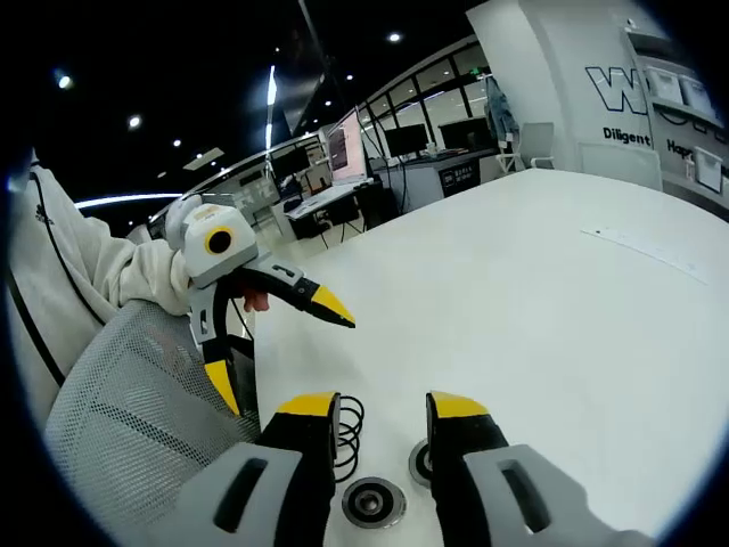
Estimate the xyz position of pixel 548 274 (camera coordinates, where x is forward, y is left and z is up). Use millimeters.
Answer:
(268, -236, 8)

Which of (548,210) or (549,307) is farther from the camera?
(548,210)

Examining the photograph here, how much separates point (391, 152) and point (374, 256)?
89.56 inches

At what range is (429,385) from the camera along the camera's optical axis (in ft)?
0.660

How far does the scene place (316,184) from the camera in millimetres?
4065

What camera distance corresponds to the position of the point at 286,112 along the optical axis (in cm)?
76.4

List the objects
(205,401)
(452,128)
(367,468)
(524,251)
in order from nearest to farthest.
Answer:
(367,468) → (205,401) → (524,251) → (452,128)

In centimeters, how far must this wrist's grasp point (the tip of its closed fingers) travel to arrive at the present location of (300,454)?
7.2

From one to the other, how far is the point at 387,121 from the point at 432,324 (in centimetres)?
507.1

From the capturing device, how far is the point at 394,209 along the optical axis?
8.351ft

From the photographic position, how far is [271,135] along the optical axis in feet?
12.838

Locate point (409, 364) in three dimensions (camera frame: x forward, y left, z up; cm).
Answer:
(23.2, -3.5, -8.5)

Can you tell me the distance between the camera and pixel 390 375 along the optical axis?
22.6 centimetres

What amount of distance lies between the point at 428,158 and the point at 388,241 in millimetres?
1908

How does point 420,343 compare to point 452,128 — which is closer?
point 420,343

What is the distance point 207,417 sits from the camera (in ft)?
0.616

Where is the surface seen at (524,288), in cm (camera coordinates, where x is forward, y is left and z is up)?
(26.4, -18.9, -1.1)

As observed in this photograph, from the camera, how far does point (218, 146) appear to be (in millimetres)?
3384

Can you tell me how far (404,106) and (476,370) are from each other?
477.8 cm

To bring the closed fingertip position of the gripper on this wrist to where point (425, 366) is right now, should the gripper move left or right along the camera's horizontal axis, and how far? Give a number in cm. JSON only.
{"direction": "right", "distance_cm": 4.5}

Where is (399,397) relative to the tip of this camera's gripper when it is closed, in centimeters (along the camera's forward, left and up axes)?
(7.6, -1.8, -4.5)

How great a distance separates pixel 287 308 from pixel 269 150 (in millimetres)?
5127

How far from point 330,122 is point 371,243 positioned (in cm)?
496.4

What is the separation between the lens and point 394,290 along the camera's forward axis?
358mm

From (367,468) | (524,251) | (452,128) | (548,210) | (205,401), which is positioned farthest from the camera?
(452,128)

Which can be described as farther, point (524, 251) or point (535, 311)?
point (524, 251)

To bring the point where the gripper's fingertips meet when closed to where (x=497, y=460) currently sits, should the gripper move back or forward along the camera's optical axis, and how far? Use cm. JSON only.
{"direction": "back", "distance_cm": 7.9}
